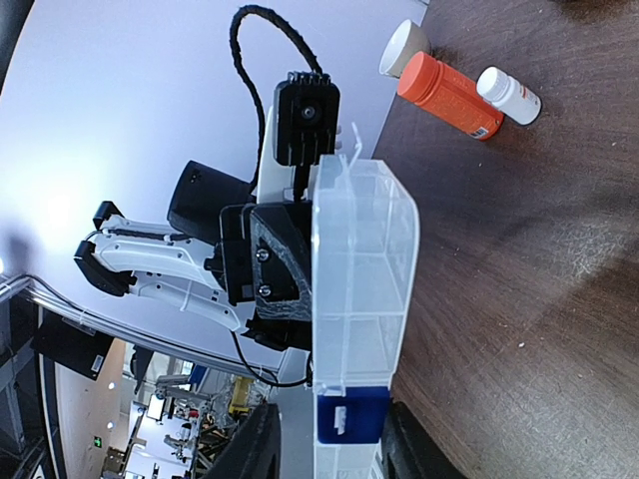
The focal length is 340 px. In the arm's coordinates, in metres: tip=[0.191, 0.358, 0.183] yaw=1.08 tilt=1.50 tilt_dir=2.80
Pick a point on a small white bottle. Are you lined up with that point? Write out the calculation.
Small white bottle: pixel (497, 87)
Spot straight below the gripper: (329, 418)
Gap right in the picture: about 0.121 m
Gap up in the picture: about 0.228 m
Picture right, in the arm's axes = (cos(yaw), sin(yaw)) = (cos(1.08), sin(1.08)) = (0.471, 0.882)
Picture up, in the arm's axes = (-sin(yaw), cos(yaw)) = (-0.882, 0.471)
Move = gap right * picture right + gap up * picture up = 0.121 * (0.471, 0.882) + 0.228 * (-0.882, 0.471) = (-0.144, 0.214) m
New position = tip + move = (0.191, 0.358) + (-0.144, 0.214) = (0.047, 0.572) m
Distance to move = sqrt((-0.144)^2 + 0.214^2) = 0.258 m
Lined up (within 0.02 m)? 0.258 >= 0.02, so no
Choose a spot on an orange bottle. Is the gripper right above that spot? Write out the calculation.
Orange bottle: pixel (433, 85)
Spot straight below the gripper: (329, 418)
Gap right in the picture: about 0.093 m
Gap up in the picture: about 0.269 m
Picture right, in the arm's axes = (cos(yaw), sin(yaw)) = (cos(1.08), sin(1.08)) = (0.471, 0.882)
Picture up, in the arm's axes = (-sin(yaw), cos(yaw)) = (-0.882, 0.471)
Move = gap right * picture right + gap up * picture up = 0.093 * (0.471, 0.882) + 0.269 * (-0.882, 0.471) = (-0.193, 0.209) m
New position = tip + move = (0.191, 0.358) + (-0.193, 0.209) = (-0.002, 0.567) m
Distance to move = sqrt((-0.193)^2 + 0.209^2) = 0.284 m
Lined up (within 0.02 m)? 0.284 >= 0.02, so no
